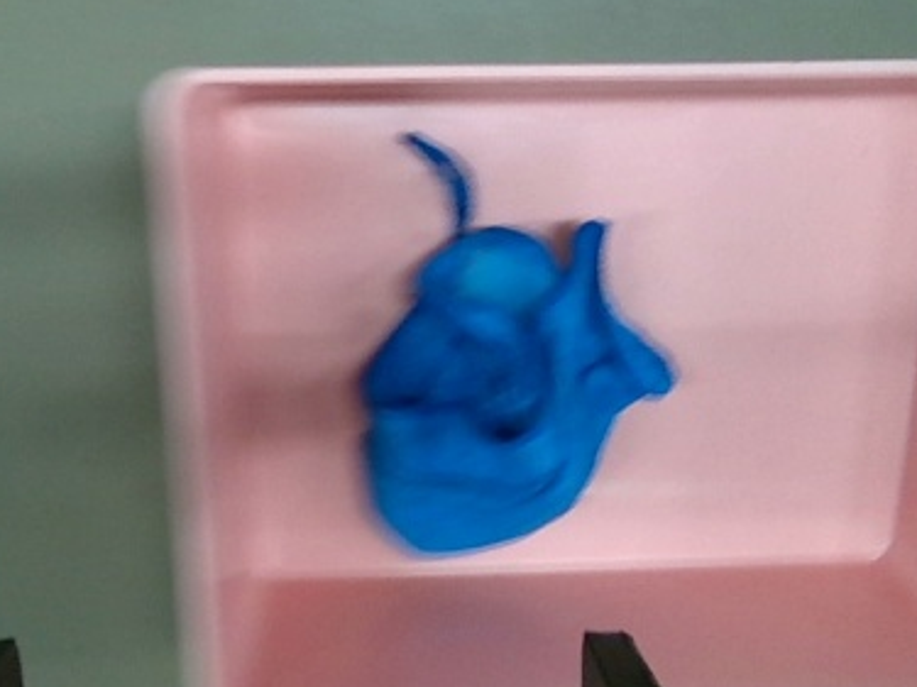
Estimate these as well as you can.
* **end effector tip to the pink bin located at (x=879, y=255) distance:** 33.9 cm
